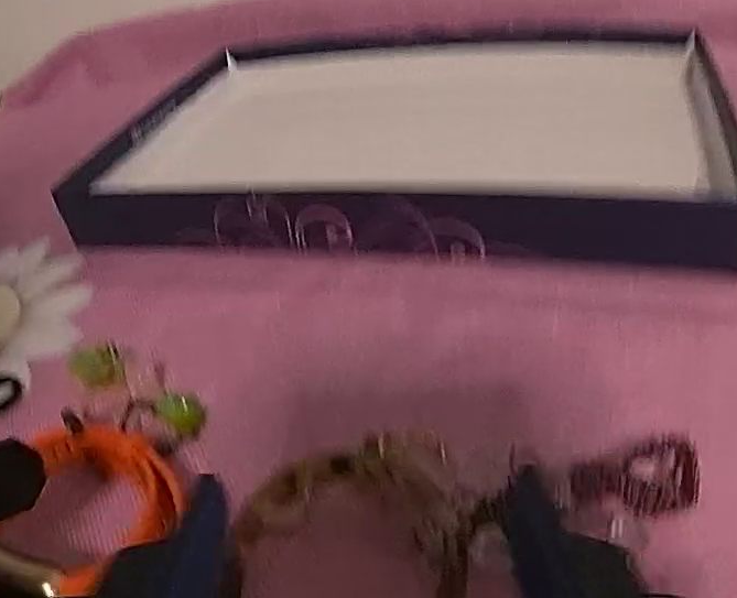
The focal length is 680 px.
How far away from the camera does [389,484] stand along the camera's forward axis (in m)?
0.174

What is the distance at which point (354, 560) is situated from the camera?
0.158m

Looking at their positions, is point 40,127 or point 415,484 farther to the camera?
point 40,127

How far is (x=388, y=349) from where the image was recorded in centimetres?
21.6

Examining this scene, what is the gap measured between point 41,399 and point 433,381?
5.61 inches

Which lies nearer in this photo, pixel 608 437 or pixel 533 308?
pixel 608 437

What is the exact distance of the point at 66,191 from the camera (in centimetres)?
29.0

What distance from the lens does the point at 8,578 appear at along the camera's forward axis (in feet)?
0.464

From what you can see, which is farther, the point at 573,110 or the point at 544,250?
the point at 573,110

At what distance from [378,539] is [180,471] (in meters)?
0.066

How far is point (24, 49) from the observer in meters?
0.608

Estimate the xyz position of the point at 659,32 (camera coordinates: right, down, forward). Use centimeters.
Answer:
(16.1, -14.9, 33.1)

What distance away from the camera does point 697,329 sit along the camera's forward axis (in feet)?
0.644

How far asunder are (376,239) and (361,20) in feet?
0.912

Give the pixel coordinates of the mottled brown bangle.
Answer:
(349, 579)

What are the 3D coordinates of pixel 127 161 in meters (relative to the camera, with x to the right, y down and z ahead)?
(-0.129, -0.074, 0.341)

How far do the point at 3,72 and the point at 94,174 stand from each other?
1.483 ft

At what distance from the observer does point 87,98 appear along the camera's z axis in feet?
1.721
